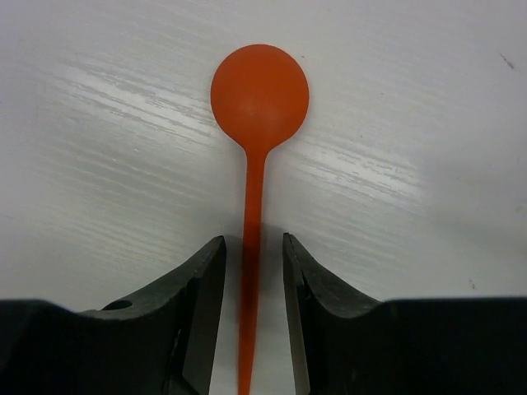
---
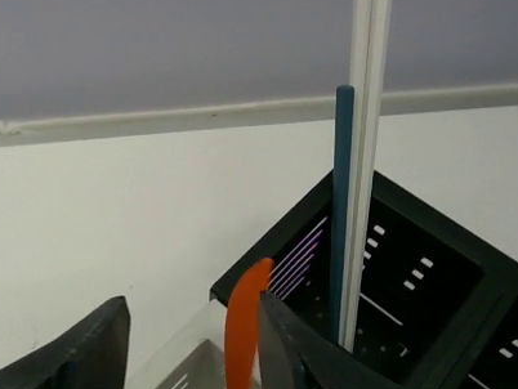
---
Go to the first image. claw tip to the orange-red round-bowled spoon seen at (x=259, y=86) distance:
6.7 cm.
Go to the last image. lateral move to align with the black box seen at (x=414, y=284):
Right 11.3 cm.
